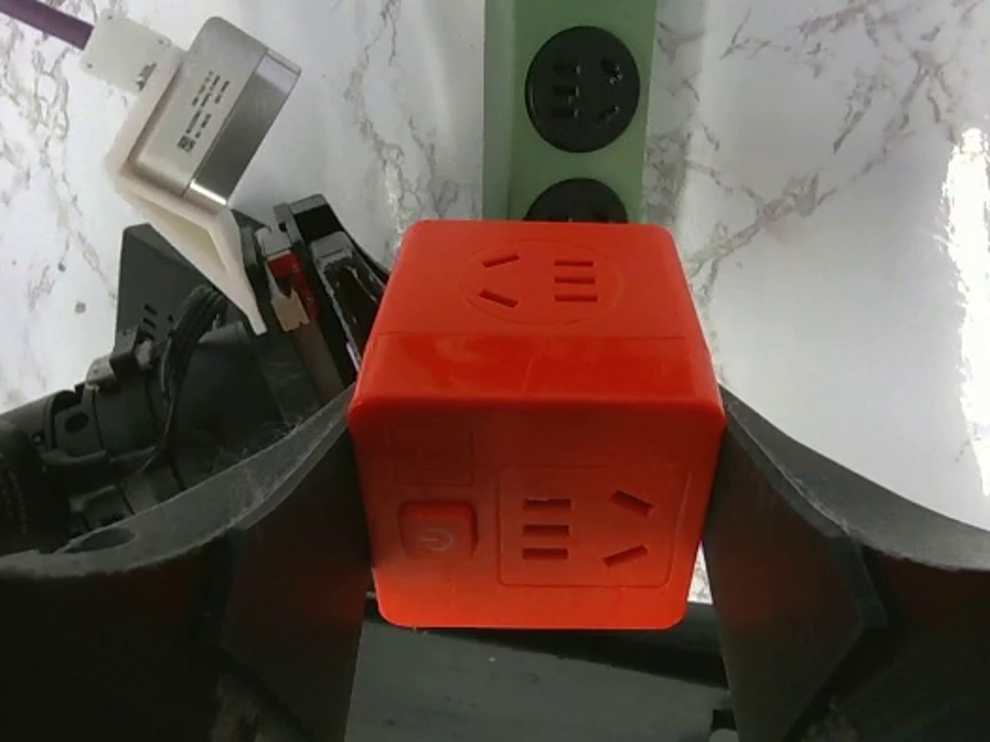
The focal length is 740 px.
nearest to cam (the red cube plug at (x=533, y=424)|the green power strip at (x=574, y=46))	red cube plug
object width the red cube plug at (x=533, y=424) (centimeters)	5.7
